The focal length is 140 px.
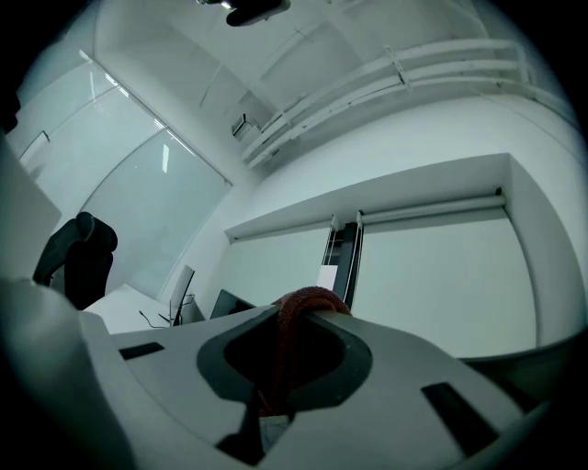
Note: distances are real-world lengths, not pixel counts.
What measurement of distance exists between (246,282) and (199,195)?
1.196m

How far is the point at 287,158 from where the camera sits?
6.455ft

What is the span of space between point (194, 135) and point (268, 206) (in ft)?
4.957

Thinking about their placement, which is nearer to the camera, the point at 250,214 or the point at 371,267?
the point at 371,267

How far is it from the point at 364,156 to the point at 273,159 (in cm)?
186.6

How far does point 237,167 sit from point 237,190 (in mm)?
359

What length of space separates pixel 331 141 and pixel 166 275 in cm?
209.8

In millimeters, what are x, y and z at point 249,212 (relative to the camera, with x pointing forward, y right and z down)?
(1334, -410, -246)

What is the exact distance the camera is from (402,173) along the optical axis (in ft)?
1.377

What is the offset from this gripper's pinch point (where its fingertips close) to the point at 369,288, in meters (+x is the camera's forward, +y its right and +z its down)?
(0.362, 0.306, 0.142)

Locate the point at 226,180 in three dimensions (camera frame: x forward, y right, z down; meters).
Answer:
(1.638, -0.836, -0.742)

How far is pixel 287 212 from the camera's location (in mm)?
881

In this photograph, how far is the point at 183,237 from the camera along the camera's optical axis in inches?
49.24

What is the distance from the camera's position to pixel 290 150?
1961mm

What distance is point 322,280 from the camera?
60.2 centimetres

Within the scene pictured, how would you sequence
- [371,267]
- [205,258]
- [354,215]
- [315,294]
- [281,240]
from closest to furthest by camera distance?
[315,294], [371,267], [354,215], [281,240], [205,258]

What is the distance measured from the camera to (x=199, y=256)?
4.417 feet

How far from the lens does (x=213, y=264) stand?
4.690 ft

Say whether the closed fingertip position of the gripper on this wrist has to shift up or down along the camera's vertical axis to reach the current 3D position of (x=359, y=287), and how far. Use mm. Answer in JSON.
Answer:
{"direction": "down", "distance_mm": 145}

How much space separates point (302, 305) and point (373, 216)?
2.153 feet

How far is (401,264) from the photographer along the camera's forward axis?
438 mm

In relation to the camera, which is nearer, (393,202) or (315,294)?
(315,294)

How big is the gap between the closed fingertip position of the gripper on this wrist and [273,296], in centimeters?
64.4

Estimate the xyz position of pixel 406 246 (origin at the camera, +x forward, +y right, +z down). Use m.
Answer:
(0.458, 0.460, 0.036)

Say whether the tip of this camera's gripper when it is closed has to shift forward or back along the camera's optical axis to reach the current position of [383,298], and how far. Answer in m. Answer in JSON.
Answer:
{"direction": "forward", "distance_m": 0.308}

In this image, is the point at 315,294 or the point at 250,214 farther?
the point at 250,214

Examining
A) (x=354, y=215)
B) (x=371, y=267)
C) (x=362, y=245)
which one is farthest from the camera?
(x=354, y=215)
